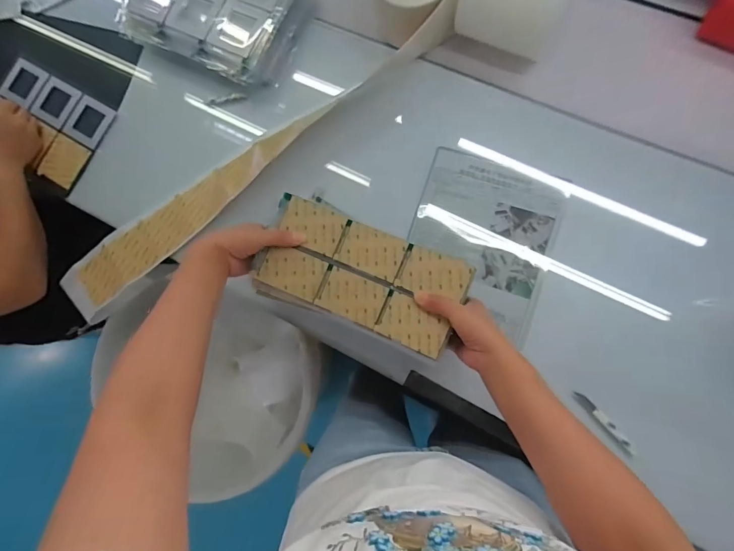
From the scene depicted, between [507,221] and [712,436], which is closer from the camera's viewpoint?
[507,221]

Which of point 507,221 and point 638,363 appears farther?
point 638,363

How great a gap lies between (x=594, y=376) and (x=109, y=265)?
1.30 metres

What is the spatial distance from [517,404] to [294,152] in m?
0.50

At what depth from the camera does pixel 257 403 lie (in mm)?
1024

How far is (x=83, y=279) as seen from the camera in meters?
0.68

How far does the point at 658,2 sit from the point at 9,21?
120.6 centimetres

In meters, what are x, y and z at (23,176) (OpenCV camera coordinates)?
(-0.632, -0.181, 0.679)

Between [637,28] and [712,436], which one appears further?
[712,436]

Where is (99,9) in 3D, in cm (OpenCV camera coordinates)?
(-53.4, -53.0, 73.6)

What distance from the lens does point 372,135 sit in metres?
0.69

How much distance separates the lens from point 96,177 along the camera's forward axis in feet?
2.32

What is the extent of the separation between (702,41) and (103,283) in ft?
3.59

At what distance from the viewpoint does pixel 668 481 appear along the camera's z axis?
871mm

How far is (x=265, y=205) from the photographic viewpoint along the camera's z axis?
0.62m

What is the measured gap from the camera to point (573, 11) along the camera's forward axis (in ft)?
2.17

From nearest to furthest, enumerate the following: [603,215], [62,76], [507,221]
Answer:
1. [507,221]
2. [62,76]
3. [603,215]

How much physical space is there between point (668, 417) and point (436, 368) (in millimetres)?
744

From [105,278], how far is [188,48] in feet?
1.42

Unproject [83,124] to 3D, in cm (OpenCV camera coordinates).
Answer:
(-53.5, -28.4, 69.8)

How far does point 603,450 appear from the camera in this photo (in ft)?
1.14

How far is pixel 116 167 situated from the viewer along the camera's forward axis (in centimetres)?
72.3

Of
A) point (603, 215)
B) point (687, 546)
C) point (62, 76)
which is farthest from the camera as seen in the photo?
point (603, 215)
